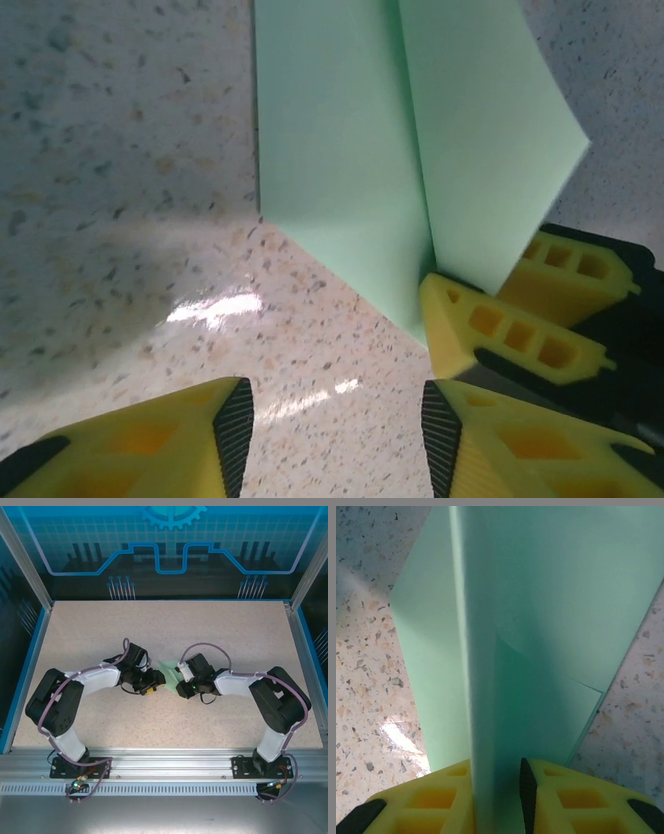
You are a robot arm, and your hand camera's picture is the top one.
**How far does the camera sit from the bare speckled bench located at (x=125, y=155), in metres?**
0.083 metres

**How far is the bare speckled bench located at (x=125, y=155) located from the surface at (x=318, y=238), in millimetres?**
59 millimetres

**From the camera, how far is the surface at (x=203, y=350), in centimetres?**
11.3 centimetres

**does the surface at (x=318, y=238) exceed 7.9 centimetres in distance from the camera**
yep

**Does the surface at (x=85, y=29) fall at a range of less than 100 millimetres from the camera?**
yep

